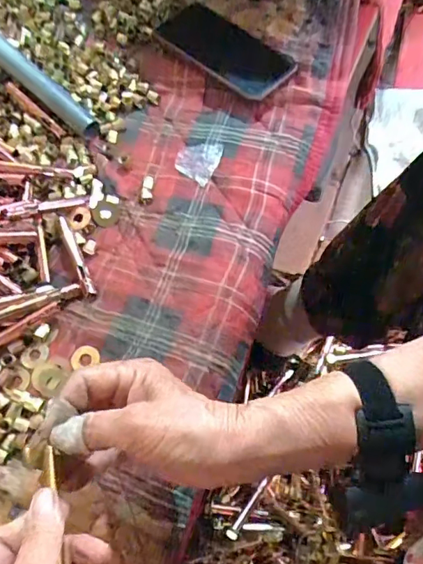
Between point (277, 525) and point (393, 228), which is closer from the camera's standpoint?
point (393, 228)

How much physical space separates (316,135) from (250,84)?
3.63 inches

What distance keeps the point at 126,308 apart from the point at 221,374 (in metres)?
0.101

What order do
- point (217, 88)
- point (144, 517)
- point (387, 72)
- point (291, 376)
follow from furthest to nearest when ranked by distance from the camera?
point (387, 72)
point (291, 376)
point (217, 88)
point (144, 517)

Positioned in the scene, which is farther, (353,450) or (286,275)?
(286,275)

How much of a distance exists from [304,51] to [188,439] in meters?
0.454

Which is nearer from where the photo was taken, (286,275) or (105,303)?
(105,303)

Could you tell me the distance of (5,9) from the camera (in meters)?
0.577

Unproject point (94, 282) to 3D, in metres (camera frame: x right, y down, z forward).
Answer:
(-0.107, 0.000, 0.448)

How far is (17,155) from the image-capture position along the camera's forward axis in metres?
0.501

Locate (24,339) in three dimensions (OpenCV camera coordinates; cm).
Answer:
(-16.3, 5.0, 42.1)

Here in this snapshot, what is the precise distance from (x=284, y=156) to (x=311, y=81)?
94 millimetres

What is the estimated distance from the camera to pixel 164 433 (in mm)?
279

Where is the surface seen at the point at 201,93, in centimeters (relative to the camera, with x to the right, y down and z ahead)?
(-1.1, -20.2, 53.8)

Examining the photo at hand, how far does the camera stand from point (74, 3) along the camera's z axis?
60.7 cm

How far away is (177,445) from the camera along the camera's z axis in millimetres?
280

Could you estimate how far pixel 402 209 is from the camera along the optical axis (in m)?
0.461

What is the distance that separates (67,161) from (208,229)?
175 millimetres

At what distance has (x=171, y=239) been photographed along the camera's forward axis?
1.530ft

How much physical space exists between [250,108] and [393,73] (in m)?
1.079

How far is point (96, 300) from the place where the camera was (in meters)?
0.442

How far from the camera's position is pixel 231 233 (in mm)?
460

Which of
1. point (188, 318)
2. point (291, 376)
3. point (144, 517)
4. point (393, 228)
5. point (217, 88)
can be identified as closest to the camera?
point (144, 517)
